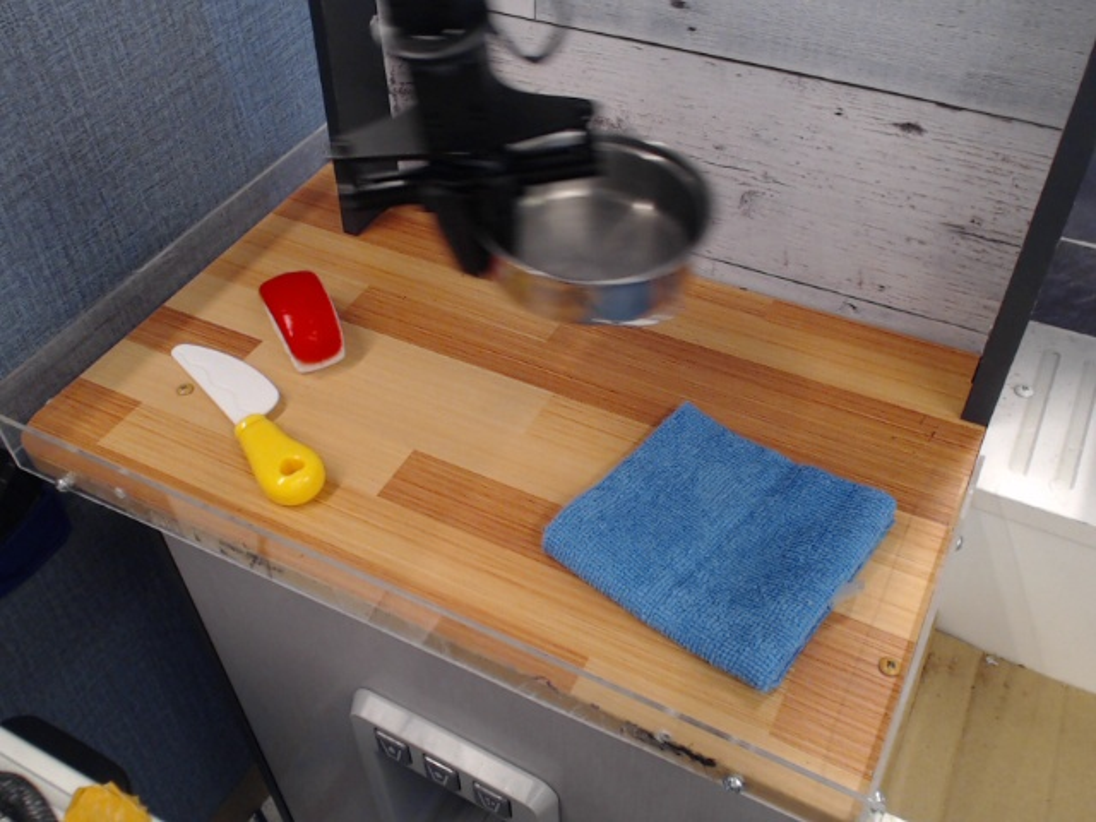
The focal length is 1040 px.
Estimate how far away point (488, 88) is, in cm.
37.7
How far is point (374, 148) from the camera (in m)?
0.396
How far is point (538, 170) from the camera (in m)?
0.407
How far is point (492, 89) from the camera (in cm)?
39.0
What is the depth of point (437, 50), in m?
0.349
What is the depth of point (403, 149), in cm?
39.3
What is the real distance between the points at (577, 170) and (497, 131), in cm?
3.9
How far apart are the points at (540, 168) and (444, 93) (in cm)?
5.3
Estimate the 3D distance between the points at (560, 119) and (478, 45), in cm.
4.8
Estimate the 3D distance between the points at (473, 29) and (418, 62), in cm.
2.2
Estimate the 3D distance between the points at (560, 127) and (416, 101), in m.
0.055
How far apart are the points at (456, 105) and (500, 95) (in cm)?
3.6
